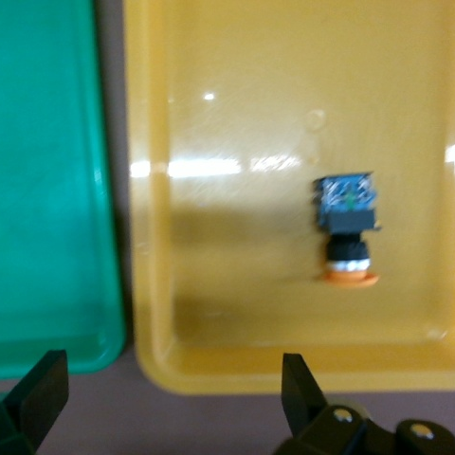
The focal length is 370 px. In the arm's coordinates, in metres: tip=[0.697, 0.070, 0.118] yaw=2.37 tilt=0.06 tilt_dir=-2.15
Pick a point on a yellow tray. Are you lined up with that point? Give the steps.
Yellow tray: at (260, 99)
Going straight down, the gripper lands at: (188, 297)
Offset right in the picture ≈ 0.055 m
Offset up in the picture ≈ 0.148 m
Picture right, in the arm's axes = (cos(yaw), sin(yaw)) = (cos(2.37), sin(2.37)) = (-0.717, 0.697)
Picture up, in the arm's axes = (-sin(yaw), cos(yaw)) = (-0.697, -0.717)
Move = offset right * picture right + offset up * picture up = 0.055 * (-0.717, 0.697) + 0.148 * (-0.697, -0.717) = (-0.143, -0.068) m
Goal = tip + move = (0.697, 0.070) + (-0.143, -0.068) = (0.554, 0.002) m
Length of the move = sqrt((-0.143)^2 + (-0.068)^2) = 0.158 m
Lined up (within 0.02 m)? 0.158 >= 0.02, so no
